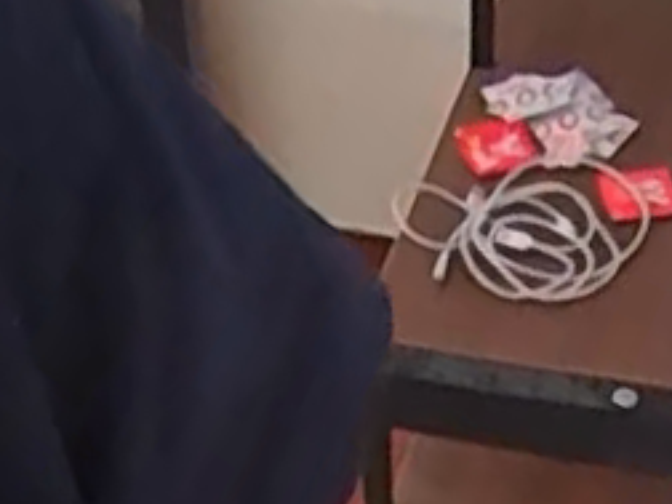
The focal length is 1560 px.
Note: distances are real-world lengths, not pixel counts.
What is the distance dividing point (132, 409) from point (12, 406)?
4.0cm

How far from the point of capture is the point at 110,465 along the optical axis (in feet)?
1.049

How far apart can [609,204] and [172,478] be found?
93.8 cm

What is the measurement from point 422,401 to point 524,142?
1.965 feet

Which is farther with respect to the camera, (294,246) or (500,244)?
(500,244)

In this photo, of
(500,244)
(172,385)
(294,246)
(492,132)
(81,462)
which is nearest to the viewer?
(81,462)

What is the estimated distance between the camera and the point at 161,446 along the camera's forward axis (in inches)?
13.36

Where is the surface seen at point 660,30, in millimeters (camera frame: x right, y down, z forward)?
(320, -220, 1523)

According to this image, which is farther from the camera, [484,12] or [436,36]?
[436,36]

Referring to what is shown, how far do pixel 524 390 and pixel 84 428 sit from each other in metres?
0.478

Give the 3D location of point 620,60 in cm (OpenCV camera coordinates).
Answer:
(28.3, -19.2, 154.0)

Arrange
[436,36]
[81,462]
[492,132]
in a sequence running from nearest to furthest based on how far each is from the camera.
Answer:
[81,462]
[492,132]
[436,36]

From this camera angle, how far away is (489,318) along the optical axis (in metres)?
1.195

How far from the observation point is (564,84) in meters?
1.388

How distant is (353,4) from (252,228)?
4.681ft

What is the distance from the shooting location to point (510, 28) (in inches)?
68.28

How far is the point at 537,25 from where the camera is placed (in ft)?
5.614

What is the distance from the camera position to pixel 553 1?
5.562ft

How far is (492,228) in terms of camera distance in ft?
4.143

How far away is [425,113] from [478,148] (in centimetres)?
43.1

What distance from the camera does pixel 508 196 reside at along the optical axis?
1.286 meters

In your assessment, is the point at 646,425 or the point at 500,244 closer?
the point at 646,425

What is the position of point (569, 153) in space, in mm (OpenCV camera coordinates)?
(199, -85, 1321)
